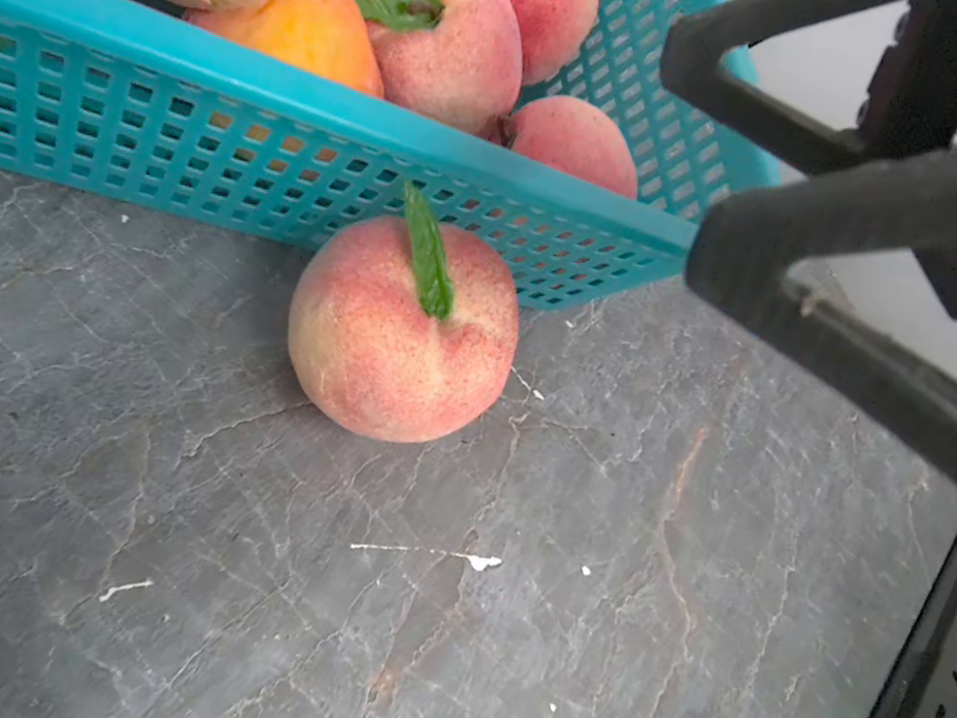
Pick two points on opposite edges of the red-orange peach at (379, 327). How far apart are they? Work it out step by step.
Real span ≈ 7.5 cm
Edges: (289, 311), (515, 351)
Span in pixels = √((515 − 289)² + (351 − 311)²) = 230 px
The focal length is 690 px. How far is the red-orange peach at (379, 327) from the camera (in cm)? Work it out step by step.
Distance = focal length × real span ÷ span in pixels = 690 × 7.5 ÷ 230 = 22.5 cm
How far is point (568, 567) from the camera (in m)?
0.302
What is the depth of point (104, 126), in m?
0.199
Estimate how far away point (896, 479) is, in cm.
47.2
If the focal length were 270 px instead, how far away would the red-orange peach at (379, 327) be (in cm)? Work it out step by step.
Distance = focal length × real span ÷ span in pixels = 270 × 7.5 ÷ 230 = 8.8 cm
